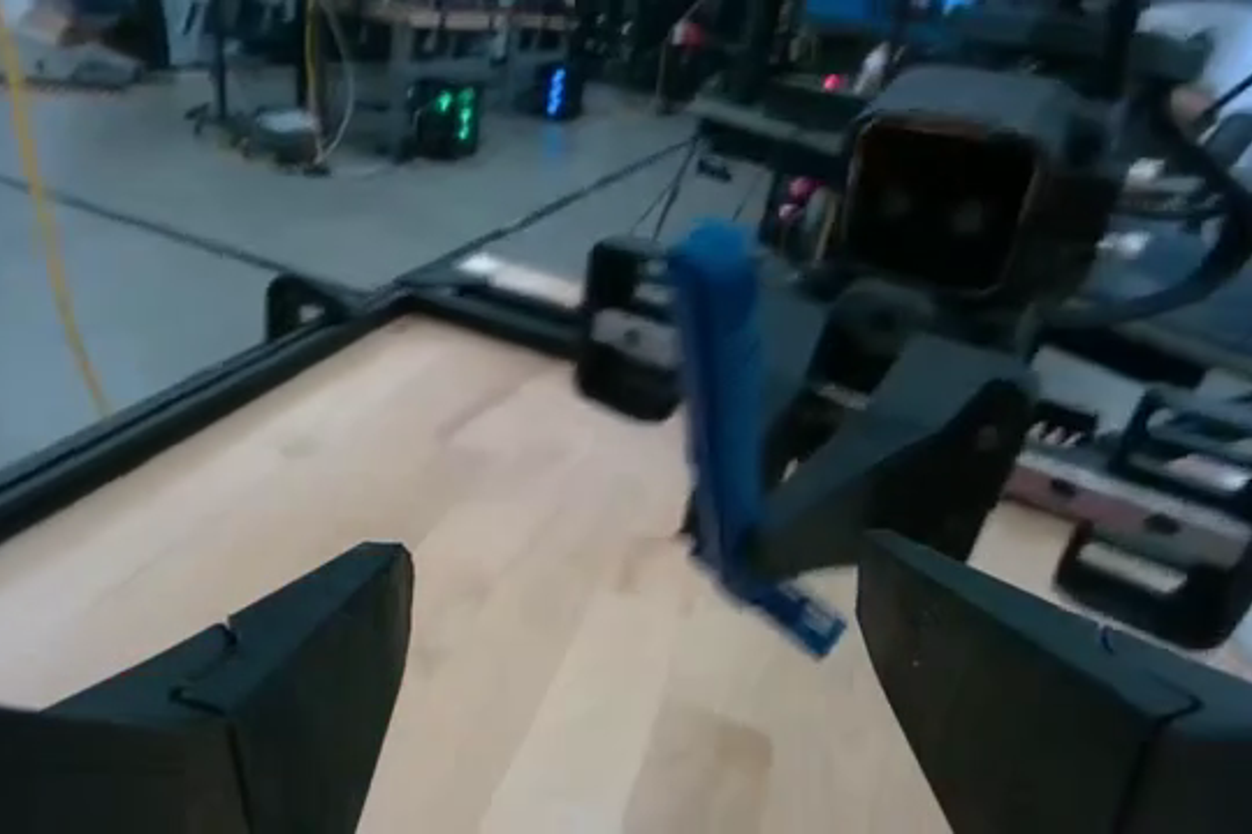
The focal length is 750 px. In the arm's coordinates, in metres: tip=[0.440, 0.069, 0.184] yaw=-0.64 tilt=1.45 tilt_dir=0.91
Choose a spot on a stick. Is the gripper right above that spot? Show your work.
Stick: at (717, 397)
Spot straight below the gripper: below the image
Offset right in the image ~ 0.012 m
Offset up in the image ~ 0.022 m
Image right, in the arm's axes = (cos(yaw), sin(yaw)) = (cos(-0.64), sin(-0.64)) = (0.802, -0.597)
Image up, in the arm's axes = (-sin(yaw), cos(yaw)) = (0.597, 0.802)
Move = offset right * image right + offset up * image up = 0.012 * (0.802, -0.597) + 0.022 * (0.597, 0.802) = (0.023, 0.010) m
Goal = tip + move = (0.440, 0.069) + (0.023, 0.010) = (0.463, 0.079) m
Length of the move = sqrt(0.023**2 + 0.010**2) = 0.025 m
Lined up (within 0.02 m)? 0.025 >= 0.02, so no
